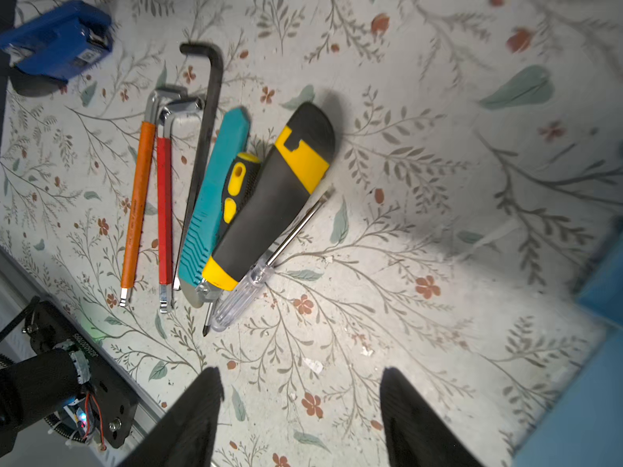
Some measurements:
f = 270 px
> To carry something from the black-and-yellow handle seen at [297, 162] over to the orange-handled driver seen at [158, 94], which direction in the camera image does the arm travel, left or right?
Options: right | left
left
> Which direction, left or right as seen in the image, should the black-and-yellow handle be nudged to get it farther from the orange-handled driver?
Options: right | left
right
